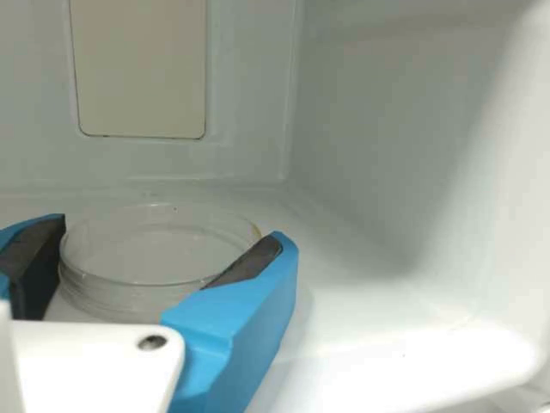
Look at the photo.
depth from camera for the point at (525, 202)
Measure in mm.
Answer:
The range from the camera to the point at (525, 202) is 153 millimeters.
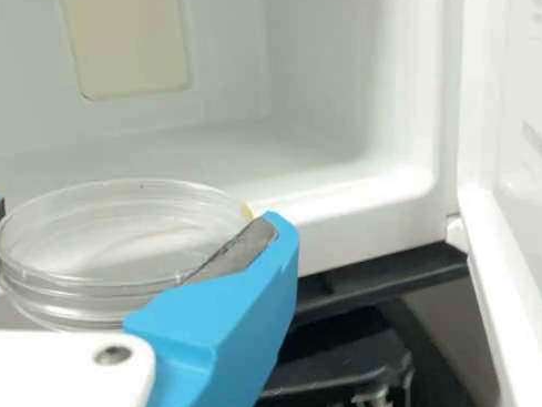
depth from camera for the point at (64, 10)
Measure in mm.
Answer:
The range from the camera to the point at (64, 10) is 439 millimeters.
